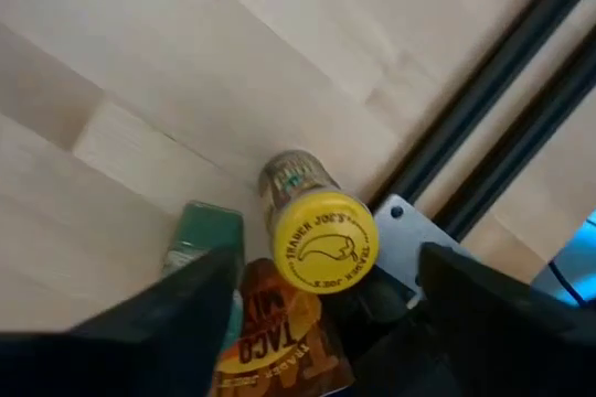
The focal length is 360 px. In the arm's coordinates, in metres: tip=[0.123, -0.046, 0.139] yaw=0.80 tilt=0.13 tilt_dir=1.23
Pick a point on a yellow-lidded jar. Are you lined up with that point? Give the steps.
Yellow-lidded jar: at (320, 225)
Going straight down, the gripper lands at: (311, 206)
Offset right in the picture: about 0.004 m
Offset up in the picture: about -0.007 m
Picture right, in the arm's axes = (cos(yaw), sin(yaw)) = (cos(0.80), sin(0.80)) = (0.697, 0.717)
Picture up, in the arm's axes = (-sin(yaw), cos(yaw)) = (-0.717, 0.697)
Move = offset right * picture right + offset up * picture up = 0.004 * (0.697, 0.717) + (-0.007) * (-0.717, 0.697) = (0.008, -0.002) m
Target = tip + move = (0.123, -0.046) + (0.008, -0.002) = (0.131, -0.048) m
Length of the move = sqrt(0.008^2 + (-0.002)^2) = 0.008 m
Lined up (within 0.02 m)? 0.008 < 0.02, so yes
